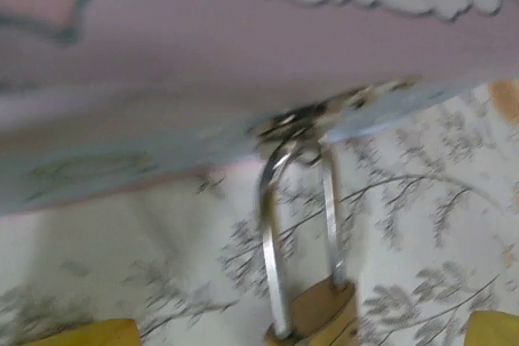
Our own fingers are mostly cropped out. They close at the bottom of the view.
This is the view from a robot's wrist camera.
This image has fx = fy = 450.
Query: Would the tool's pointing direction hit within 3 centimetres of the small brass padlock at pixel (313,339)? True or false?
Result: true
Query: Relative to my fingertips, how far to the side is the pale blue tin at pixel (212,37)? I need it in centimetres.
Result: 1.0 centimetres to the left
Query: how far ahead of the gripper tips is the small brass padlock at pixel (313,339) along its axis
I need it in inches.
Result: 0.4 inches
